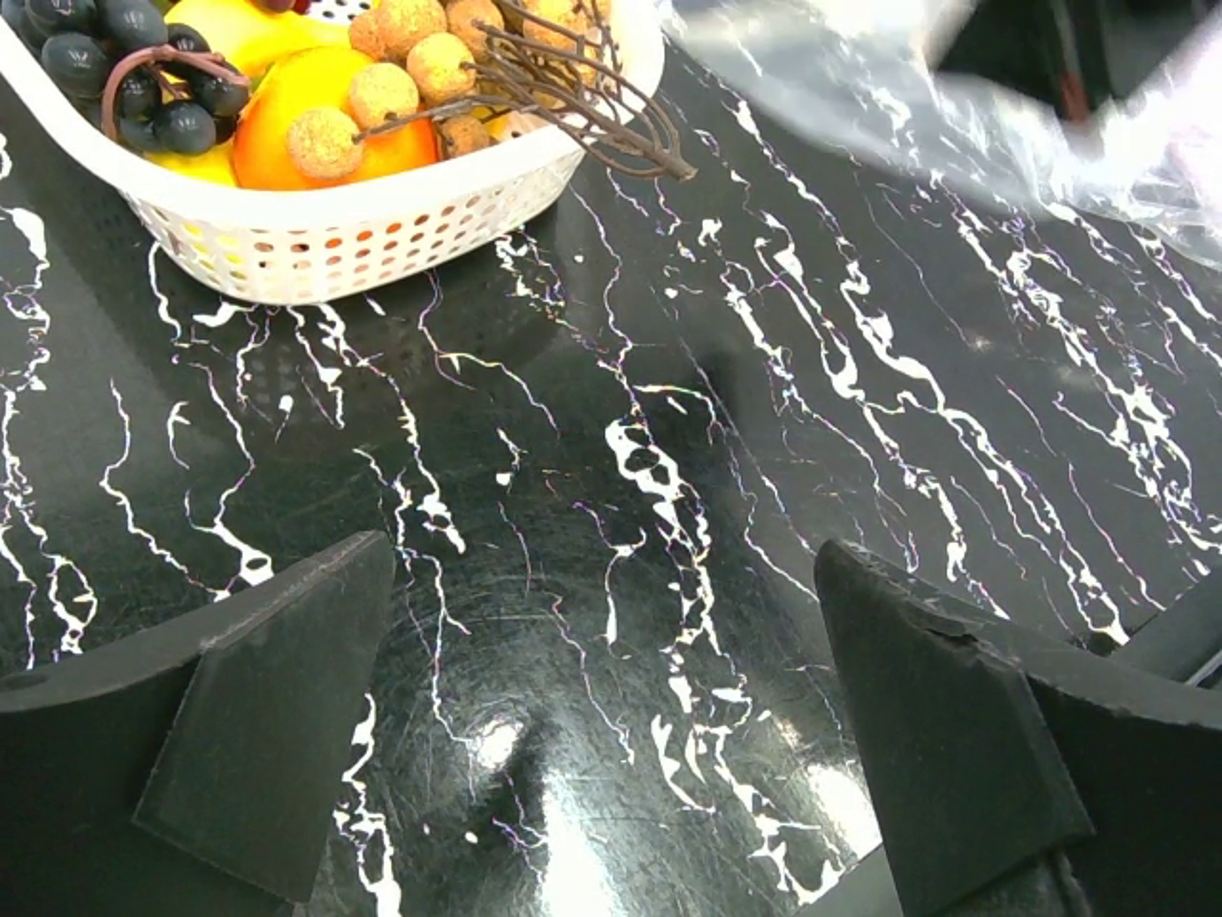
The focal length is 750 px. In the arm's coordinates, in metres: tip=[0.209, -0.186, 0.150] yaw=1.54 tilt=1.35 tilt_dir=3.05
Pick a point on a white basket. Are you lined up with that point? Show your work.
White basket: pixel (260, 247)
Spot straight below the gripper: (495, 690)
Offset right in the image ≈ -0.101 m
Offset up in the image ≈ 0.130 m
Image right, in the arm's axes = (cos(yaw), sin(yaw)) = (cos(1.54), sin(1.54)) = (0.031, 1.000)
Image up, in the arm's axes = (-sin(yaw), cos(yaw)) = (-1.000, 0.031)
Move = offset right × image right + offset up × image up = -0.101 × (0.031, 1.000) + 0.130 × (-1.000, 0.031) = (-0.133, -0.097) m
New position = tip + move = (0.209, -0.186) + (-0.133, -0.097) = (0.076, -0.283) m
Distance to move = √((-0.133)² + (-0.097)²) = 0.165 m
Lined up (within 0.02 m)? 0.165 ≥ 0.02, so no
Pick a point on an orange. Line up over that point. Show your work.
Orange: pixel (312, 77)
Spot straight below the gripper: (495, 690)
Offset right in the image ≈ -0.094 m
Offset up in the image ≈ 0.189 m
Image right, in the arm's axes = (cos(yaw), sin(yaw)) = (cos(1.54), sin(1.54)) = (0.031, 1.000)
Image up, in the arm's axes = (-sin(yaw), cos(yaw)) = (-1.000, 0.031)
Move = offset right × image right + offset up × image up = -0.094 × (0.031, 1.000) + 0.189 × (-1.000, 0.031) = (-0.192, -0.088) m
New position = tip + move = (0.209, -0.186) + (-0.192, -0.088) = (0.017, -0.274) m
Distance to move = √((-0.192)² + (-0.088)²) = 0.211 m
Lined up to begin with (within 0.02 m)? 0.211 ≥ 0.02, so no
